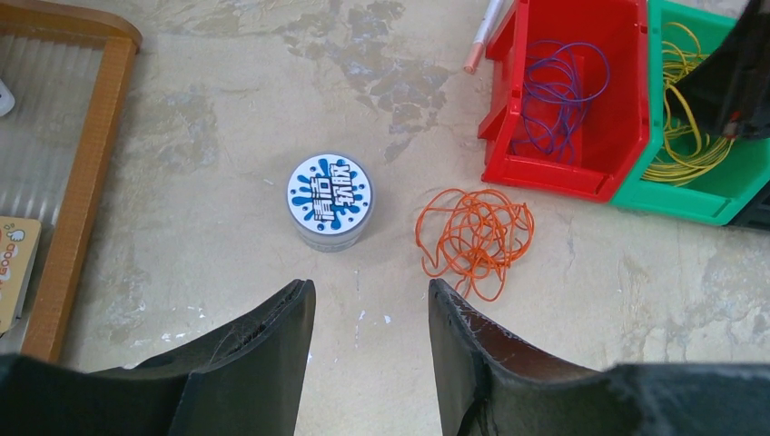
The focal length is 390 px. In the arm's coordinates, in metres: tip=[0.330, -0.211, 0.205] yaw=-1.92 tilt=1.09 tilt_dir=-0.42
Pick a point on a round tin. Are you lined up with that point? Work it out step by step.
Round tin: pixel (330, 190)
Spot straight below the gripper: (349, 307)
Error right in the image ≈ -0.019 m
Error up in the image ≈ 0.078 m
Image right, in the arm's axes = (cos(yaw), sin(yaw)) = (cos(-1.92), sin(-1.92)) = (-0.342, -0.940)
Image up, in the arm's axes = (-sin(yaw), cos(yaw)) = (0.940, -0.342)
Move = error right · image right + error up · image up = -0.019 · (-0.342, -0.940) + 0.078 · (0.940, -0.342) = (0.080, -0.009) m
New position = tip + move = (0.330, -0.211) + (0.080, -0.009) = (0.410, -0.220) m
Length of the move = √(0.080² + (-0.009)²) = 0.081 m
Lined up (within 0.02 m)? 0.081 ≥ 0.02, so no
